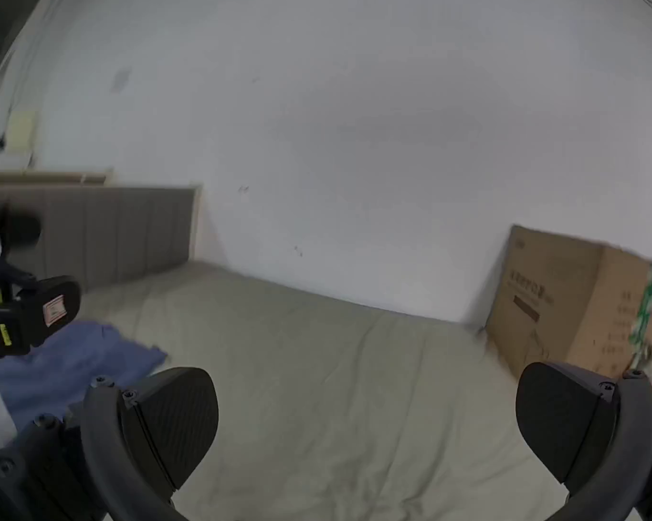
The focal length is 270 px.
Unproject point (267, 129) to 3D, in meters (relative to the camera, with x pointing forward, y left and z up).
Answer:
(1.153, 0.289, 0.595)

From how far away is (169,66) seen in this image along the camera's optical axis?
1.204 meters

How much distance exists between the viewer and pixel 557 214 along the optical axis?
2.963 ft

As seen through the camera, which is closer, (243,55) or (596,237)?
(596,237)

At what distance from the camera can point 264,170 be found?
119.6cm

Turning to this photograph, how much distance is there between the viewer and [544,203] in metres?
0.911

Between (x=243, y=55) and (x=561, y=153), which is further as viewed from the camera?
(x=243, y=55)

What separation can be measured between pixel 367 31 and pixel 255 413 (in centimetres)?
146.9

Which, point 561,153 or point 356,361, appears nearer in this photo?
point 356,361

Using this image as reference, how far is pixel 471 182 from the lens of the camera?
987 mm

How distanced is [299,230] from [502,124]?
1.026m

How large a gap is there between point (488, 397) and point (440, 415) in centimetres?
18.1

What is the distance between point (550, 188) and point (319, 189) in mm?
1052

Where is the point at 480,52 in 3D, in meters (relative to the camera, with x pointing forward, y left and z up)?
(0.829, -0.663, 0.933)

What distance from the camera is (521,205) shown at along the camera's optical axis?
946 millimetres

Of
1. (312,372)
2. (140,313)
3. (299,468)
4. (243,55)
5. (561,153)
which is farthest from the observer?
(243,55)

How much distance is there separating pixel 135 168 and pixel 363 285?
1516mm

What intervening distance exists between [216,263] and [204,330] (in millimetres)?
655

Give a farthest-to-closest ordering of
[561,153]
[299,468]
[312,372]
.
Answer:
[561,153] > [312,372] > [299,468]

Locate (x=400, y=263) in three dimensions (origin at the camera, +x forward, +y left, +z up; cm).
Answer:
(113.5, -31.9, -1.5)

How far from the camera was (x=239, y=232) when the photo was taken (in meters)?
1.289

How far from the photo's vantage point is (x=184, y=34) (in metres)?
1.141

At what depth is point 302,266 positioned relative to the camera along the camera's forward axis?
124.5 cm
